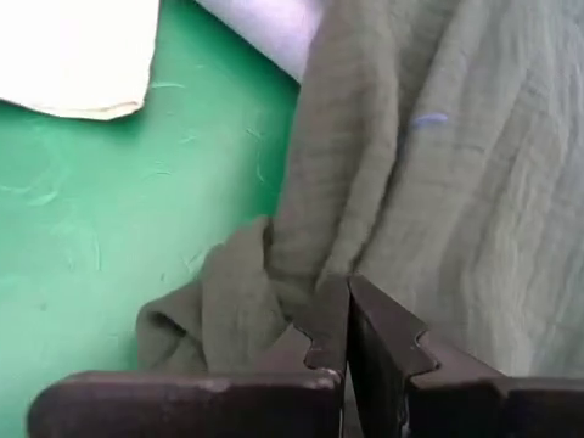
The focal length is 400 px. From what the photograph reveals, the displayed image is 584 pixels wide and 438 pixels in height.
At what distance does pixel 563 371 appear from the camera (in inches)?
6.19

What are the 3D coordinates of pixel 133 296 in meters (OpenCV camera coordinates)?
(-0.054, 0.026, 0.135)

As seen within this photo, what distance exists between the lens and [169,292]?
139mm

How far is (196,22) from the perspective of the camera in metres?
0.191

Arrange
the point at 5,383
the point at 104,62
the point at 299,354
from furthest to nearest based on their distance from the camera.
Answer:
the point at 104,62 → the point at 5,383 → the point at 299,354

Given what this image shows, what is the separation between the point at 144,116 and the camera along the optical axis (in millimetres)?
161

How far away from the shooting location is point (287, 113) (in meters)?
0.194

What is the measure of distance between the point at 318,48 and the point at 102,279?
0.109 m

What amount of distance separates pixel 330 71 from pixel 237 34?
0.282ft

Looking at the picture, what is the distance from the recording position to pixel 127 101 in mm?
144

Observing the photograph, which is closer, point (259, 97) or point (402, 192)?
point (402, 192)

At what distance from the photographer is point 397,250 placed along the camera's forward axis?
4.98 inches

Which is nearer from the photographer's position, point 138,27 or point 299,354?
point 299,354

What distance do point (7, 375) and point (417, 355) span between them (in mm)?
117

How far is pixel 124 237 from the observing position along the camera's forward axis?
14.0cm

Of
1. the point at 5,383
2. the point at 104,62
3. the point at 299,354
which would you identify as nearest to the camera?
the point at 299,354

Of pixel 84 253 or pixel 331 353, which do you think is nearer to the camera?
pixel 331 353

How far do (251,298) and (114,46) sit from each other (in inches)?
4.61

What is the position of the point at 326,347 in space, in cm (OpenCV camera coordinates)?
(0.6, 2.1, 6.5)

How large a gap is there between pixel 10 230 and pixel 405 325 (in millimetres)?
125

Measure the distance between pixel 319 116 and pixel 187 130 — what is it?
0.062 m

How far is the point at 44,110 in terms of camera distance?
0.141 m

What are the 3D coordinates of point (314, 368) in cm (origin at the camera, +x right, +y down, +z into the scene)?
(0.3, 2.2, 5.8)
